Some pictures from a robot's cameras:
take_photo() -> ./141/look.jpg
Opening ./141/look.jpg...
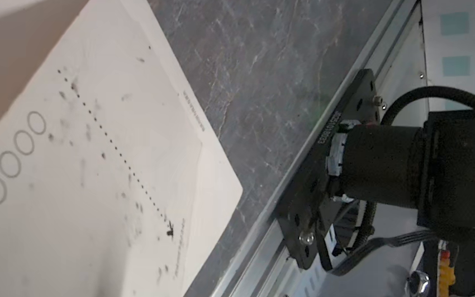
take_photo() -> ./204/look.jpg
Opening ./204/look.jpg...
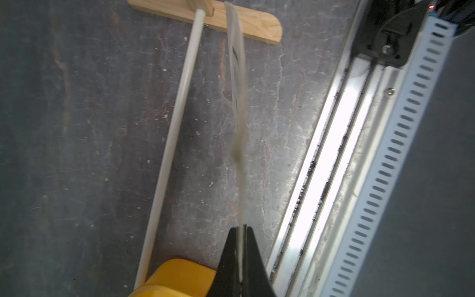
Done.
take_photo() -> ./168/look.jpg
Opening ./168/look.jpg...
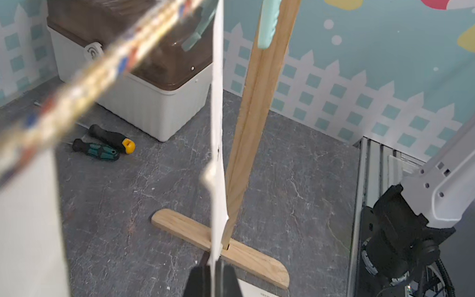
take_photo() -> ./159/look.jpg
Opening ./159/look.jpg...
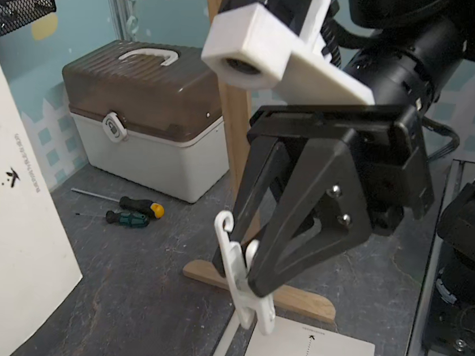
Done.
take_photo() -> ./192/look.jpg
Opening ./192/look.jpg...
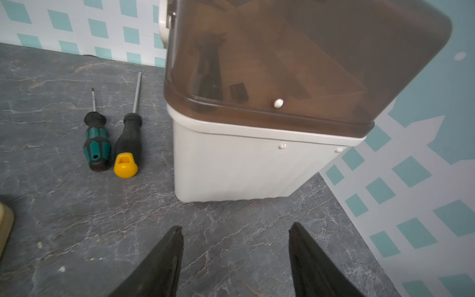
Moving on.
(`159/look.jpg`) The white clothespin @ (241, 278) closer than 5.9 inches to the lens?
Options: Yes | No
No
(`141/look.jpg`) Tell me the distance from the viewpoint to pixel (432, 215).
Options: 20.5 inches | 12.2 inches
12.2 inches
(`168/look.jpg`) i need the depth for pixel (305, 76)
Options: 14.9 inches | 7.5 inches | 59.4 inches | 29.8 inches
29.8 inches
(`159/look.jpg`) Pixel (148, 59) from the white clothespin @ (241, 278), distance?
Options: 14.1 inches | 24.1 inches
24.1 inches
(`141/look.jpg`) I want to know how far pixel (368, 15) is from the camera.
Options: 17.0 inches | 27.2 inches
17.0 inches
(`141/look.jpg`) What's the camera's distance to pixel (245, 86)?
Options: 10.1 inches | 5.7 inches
10.1 inches
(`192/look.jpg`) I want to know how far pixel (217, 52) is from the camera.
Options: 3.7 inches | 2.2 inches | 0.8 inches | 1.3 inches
3.7 inches
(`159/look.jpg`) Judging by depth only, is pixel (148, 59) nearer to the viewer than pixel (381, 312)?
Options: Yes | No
No
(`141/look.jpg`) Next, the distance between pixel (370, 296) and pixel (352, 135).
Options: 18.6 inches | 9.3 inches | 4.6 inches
9.3 inches
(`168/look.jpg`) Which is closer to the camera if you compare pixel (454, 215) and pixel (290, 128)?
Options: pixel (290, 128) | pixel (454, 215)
pixel (454, 215)
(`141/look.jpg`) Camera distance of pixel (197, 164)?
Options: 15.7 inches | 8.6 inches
8.6 inches
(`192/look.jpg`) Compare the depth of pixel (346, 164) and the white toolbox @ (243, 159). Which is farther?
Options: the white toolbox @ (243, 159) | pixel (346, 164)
pixel (346, 164)
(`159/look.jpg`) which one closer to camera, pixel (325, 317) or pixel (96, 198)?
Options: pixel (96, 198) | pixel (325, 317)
pixel (325, 317)
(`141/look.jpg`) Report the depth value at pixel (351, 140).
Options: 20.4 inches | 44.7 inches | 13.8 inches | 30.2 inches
13.8 inches
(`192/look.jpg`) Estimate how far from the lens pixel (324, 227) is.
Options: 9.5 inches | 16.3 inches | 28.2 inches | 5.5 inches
9.5 inches
